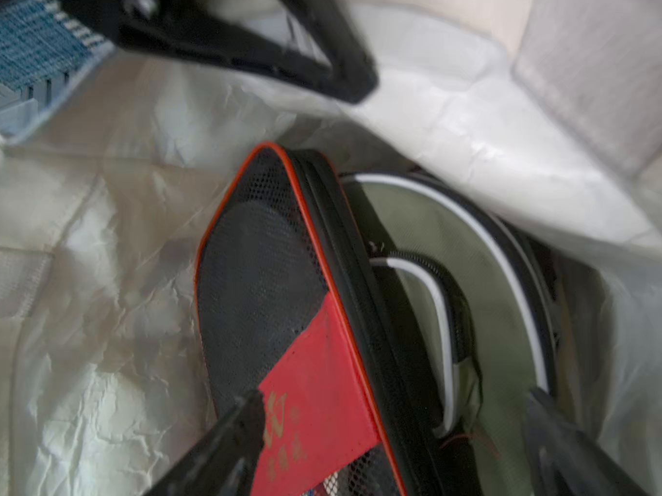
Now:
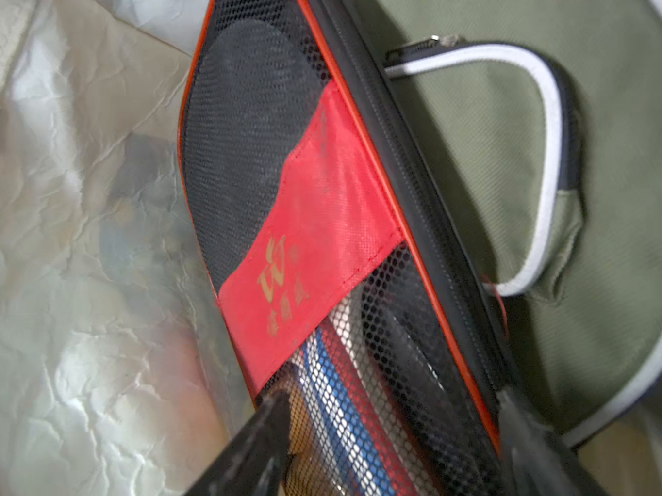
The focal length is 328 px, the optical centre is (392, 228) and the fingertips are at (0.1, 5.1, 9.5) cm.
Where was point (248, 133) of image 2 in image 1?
[257, 292]
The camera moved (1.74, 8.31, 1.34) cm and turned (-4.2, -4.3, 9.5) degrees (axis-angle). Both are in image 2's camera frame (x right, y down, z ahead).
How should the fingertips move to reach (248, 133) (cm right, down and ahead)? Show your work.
Same point in image 1: (257, 292)
Lens distortion: small
With the camera's turn undone = (257, 292) rotated by (4.2, 4.3, -9.5) degrees = (296, 285)
Shift in y = 285 - 133 = 152 px
Pixels from centre = 285 - 228 = 57 px
Depth = (focal length * move down - pixels from centre * move ahead) / shift = (328 * 8.31 - 57 * 1.34) / 152 = (2725.68 - 76.38) / 152 = 2649.3 / 152 = 17.4 cm
Right of the camera ~ -7.7 cm
Down from the camera ~ -4.7 cm
From the fingertips = (right, down, depth) - fingertips = (-7.7, -4.7, 17.4) - (0.1, 5.1, 9.5) = (-7.8, -9.8, 7.9) cm
Between the fingers? no
